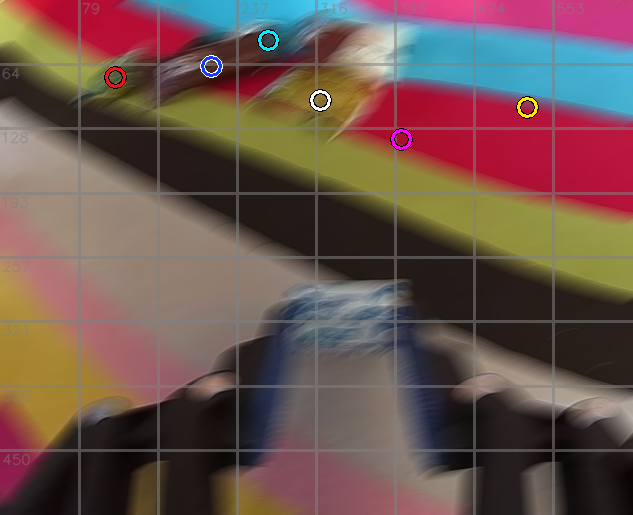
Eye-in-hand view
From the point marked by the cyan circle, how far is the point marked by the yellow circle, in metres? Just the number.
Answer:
0.187
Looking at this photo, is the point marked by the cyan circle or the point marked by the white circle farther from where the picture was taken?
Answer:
point marked by the cyan circle
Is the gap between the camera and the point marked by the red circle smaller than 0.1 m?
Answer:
No
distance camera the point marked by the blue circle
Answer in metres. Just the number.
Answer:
0.229
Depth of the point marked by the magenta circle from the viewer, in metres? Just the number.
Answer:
0.201
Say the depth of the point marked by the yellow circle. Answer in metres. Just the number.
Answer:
0.188
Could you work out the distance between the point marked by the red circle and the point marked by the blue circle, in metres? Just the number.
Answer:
0.069
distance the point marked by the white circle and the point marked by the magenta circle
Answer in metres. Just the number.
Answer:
0.051
